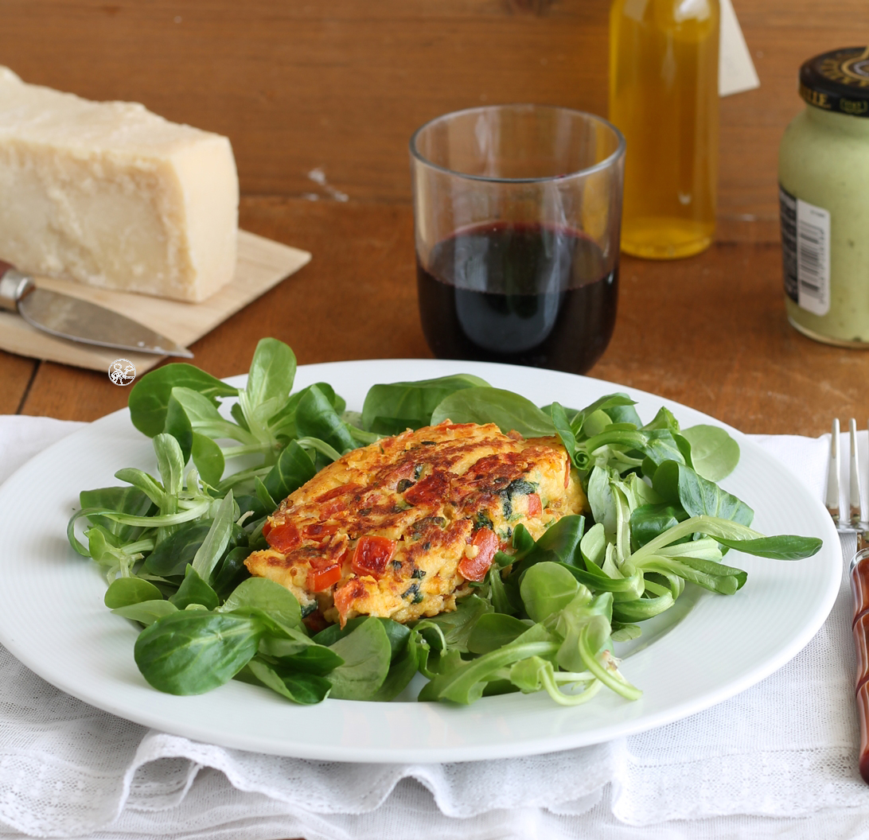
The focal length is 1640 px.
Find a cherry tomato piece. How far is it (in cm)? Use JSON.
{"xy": [480, 556], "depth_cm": 47.9}
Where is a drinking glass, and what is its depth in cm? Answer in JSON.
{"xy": [517, 235], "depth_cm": 61.1}
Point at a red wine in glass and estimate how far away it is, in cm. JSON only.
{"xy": [519, 296], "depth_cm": 60.9}
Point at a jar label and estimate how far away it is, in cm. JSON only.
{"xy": [804, 252], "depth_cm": 64.9}
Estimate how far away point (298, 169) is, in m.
0.808
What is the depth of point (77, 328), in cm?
66.7
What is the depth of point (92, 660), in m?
0.457
